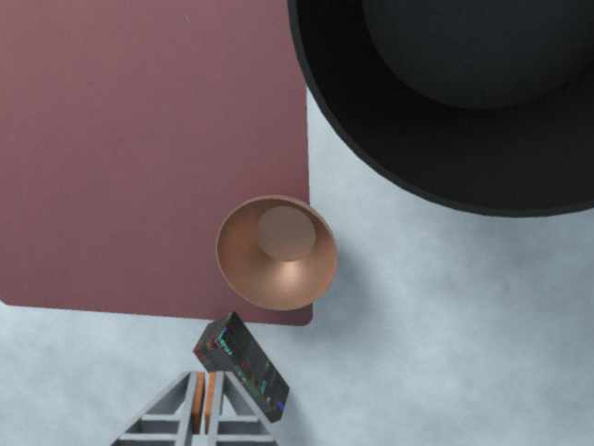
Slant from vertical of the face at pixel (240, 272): 25°
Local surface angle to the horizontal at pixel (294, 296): 69°
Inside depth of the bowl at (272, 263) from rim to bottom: 0.039 m
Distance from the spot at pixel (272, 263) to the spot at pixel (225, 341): 0.073 m
